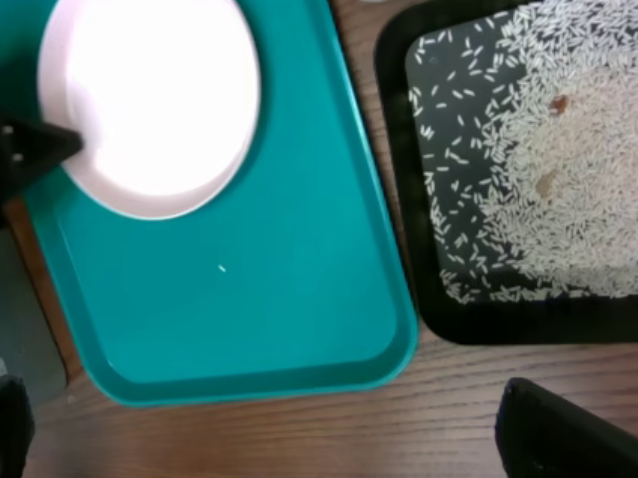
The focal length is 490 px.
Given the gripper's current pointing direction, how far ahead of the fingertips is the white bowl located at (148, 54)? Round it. Around 30 cm forward.
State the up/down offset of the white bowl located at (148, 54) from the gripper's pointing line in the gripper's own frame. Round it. A correction of 4 cm up.
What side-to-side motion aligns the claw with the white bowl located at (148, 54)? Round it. Roughly 9 cm to the left for the white bowl located at (148, 54).
